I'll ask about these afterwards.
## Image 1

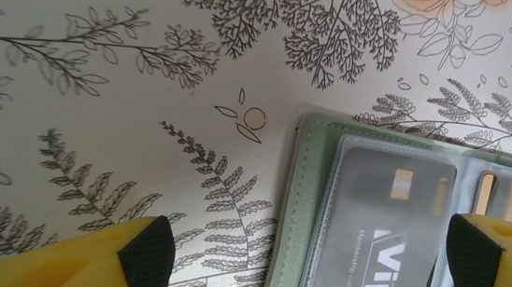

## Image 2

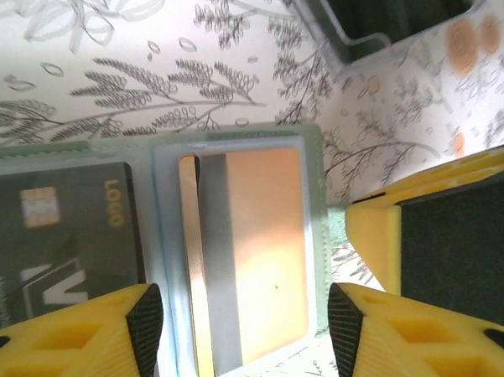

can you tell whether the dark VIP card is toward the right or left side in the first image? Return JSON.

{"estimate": "right"}

